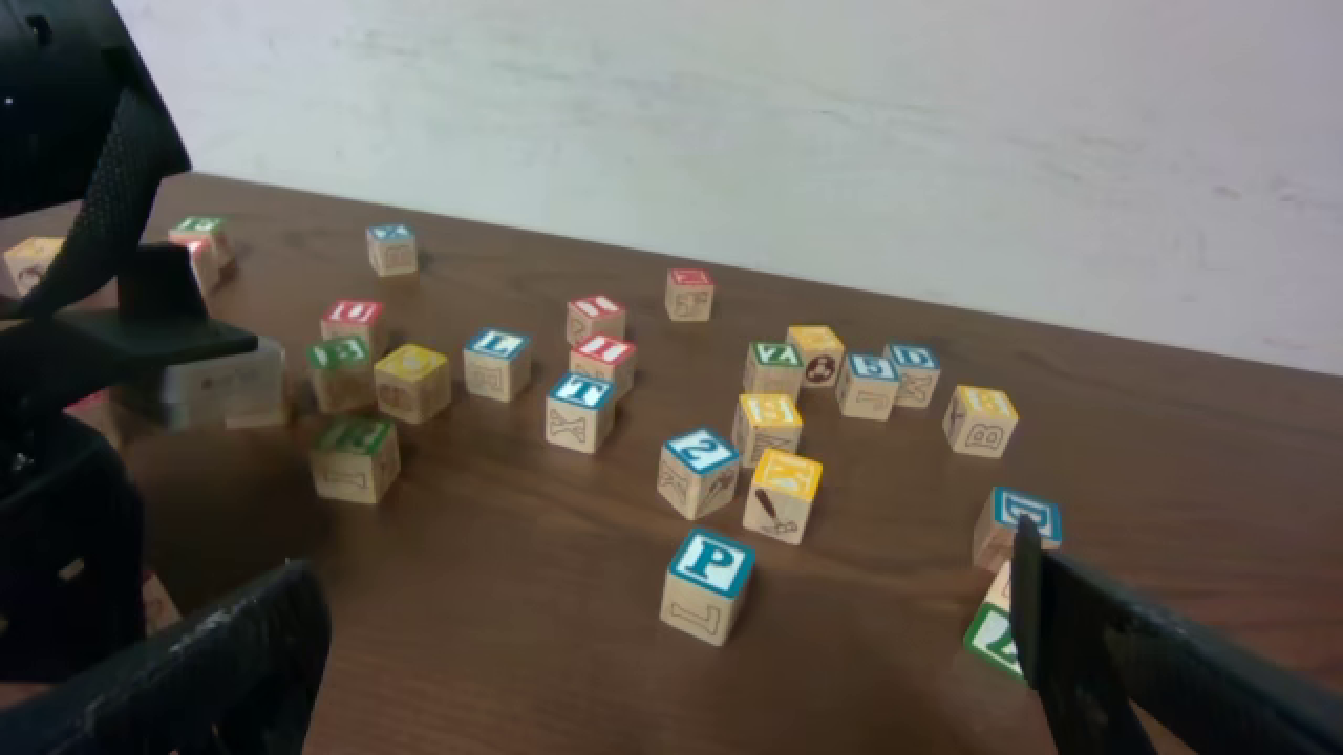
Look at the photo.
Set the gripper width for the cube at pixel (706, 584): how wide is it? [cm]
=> About 3.2 cm
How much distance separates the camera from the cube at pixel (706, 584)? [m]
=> About 0.270 m
